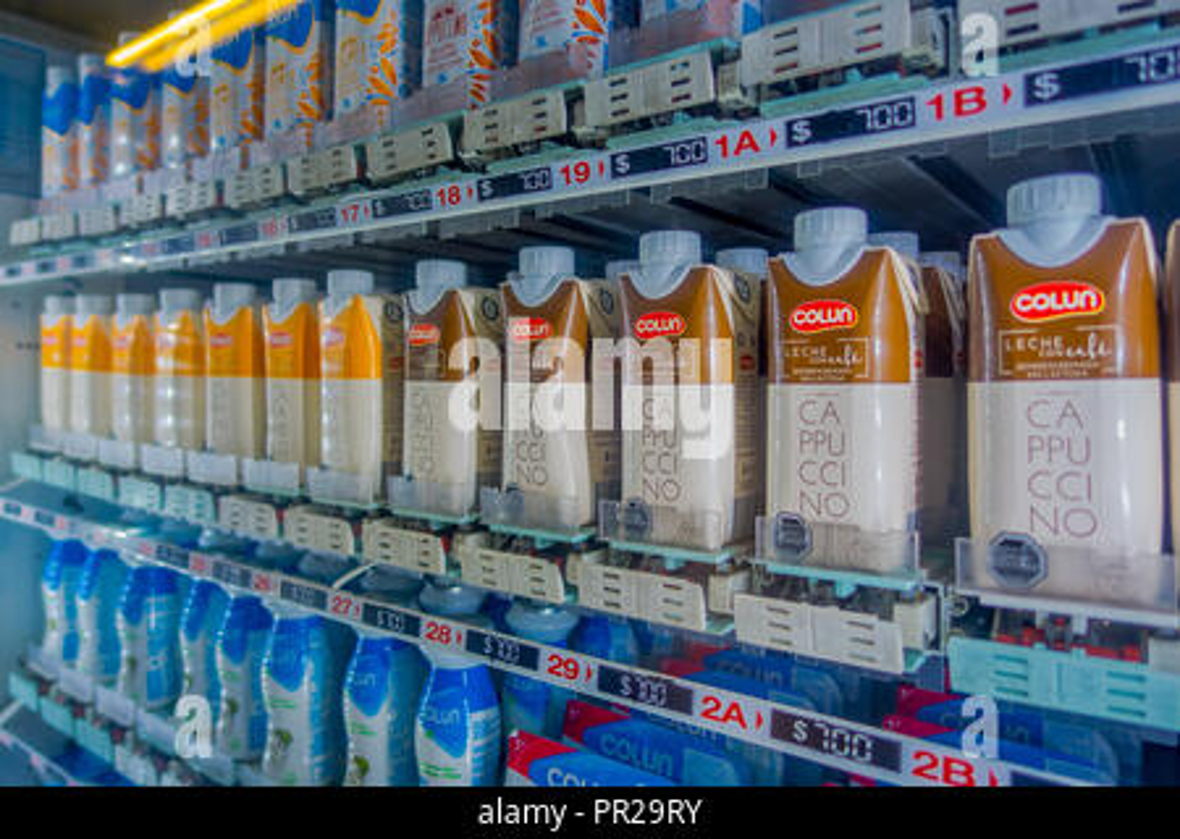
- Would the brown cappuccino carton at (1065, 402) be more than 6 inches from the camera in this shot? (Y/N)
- Y
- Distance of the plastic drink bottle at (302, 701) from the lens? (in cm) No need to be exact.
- The depth is 66 centimetres.
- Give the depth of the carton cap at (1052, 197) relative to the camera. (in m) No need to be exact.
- The camera is 0.38 metres from the carton cap at (1052, 197).
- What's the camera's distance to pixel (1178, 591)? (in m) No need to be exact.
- Maybe 0.36 metres.
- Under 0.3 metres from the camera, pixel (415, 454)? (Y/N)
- N
